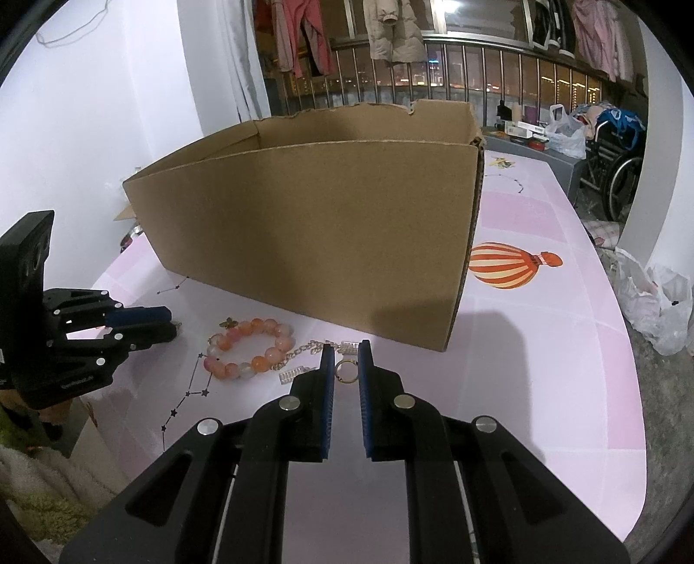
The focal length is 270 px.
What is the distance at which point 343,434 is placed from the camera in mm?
120

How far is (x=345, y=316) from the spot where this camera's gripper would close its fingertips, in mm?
37

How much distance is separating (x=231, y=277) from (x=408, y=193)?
153 millimetres

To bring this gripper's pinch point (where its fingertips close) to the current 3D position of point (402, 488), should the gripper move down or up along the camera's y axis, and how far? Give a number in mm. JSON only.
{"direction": "down", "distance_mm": 56}

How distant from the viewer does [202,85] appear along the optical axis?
35.05 inches

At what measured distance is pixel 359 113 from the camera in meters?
0.263

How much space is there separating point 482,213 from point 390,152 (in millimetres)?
219

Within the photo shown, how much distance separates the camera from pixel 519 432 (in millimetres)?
100

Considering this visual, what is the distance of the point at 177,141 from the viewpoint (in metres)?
1.090

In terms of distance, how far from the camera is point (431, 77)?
1550 mm

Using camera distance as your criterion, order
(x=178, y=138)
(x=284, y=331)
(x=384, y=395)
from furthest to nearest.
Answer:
(x=178, y=138)
(x=284, y=331)
(x=384, y=395)

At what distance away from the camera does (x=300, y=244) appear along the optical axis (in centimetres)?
13.2

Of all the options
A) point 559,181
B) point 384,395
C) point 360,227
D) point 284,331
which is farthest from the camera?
point 559,181

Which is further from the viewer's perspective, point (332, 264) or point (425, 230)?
point (332, 264)

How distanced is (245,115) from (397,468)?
62.54 inches

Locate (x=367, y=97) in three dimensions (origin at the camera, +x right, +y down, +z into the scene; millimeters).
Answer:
(202, -1635, 1873)

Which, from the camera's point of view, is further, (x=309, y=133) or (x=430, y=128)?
(x=309, y=133)

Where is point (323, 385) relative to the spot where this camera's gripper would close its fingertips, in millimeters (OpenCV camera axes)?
(-8, -2, -40)

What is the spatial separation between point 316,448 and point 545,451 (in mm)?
120

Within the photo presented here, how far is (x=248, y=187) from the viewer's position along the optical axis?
0.118 m

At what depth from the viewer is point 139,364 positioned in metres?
0.165

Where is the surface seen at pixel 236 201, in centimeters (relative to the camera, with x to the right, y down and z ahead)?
(-5.7, -4.5, 12.9)

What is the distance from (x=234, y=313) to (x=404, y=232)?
0.148 meters

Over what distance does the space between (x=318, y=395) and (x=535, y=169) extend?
49.9 centimetres

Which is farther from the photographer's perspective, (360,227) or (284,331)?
(284,331)

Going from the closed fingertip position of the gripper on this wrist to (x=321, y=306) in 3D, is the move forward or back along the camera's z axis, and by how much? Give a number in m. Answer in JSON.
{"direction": "forward", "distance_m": 0.036}

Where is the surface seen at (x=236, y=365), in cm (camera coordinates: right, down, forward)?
(-6.6, 4.8, 15.1)
